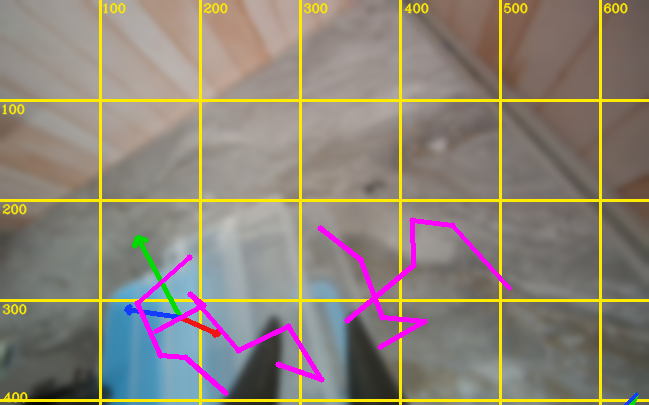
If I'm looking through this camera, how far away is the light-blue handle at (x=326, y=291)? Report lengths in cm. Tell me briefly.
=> About 27.4 cm.
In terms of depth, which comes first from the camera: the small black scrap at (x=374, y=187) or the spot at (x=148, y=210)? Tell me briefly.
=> Going with the small black scrap at (x=374, y=187).
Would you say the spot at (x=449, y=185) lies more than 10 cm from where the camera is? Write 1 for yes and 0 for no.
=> 1
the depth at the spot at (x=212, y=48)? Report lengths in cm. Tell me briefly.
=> Maybe 44.6 cm.
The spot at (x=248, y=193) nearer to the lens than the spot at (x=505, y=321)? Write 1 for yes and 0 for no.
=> 0
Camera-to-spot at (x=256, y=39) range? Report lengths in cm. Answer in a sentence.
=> It's 45.3 cm away.
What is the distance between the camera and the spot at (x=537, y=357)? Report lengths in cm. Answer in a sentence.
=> The camera is 19.3 cm from the spot at (x=537, y=357).
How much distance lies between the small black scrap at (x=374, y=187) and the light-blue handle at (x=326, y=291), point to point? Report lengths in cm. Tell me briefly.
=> Roughly 13.6 cm in a straight line.
